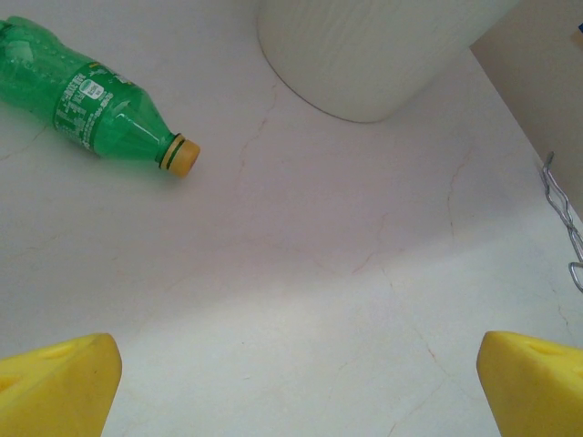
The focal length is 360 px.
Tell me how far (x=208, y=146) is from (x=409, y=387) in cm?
28.5

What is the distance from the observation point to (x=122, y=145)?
25.8cm

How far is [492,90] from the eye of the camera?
0.649 meters

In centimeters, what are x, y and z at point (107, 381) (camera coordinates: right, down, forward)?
(-4.7, 4.2, 9.0)

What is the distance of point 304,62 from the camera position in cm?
38.0

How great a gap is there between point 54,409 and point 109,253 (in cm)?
20.7

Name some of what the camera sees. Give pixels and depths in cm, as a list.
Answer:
- green plastic bottle (86,109): 24.2 cm

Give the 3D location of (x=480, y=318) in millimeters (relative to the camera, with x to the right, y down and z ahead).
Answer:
(206, 110, 388)

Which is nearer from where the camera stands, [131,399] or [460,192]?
[131,399]

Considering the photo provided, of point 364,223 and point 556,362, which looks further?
point 364,223

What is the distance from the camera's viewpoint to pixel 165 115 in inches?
13.03

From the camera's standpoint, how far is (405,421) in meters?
0.300

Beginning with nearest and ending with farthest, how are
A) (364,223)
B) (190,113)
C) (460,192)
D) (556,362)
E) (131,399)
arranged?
1. (556,362)
2. (131,399)
3. (190,113)
4. (364,223)
5. (460,192)

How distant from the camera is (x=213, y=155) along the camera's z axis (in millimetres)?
334

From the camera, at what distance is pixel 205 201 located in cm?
31.0

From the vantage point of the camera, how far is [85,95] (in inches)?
9.48

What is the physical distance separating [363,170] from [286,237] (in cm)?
13.8

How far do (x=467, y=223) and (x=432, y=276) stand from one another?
0.363 ft
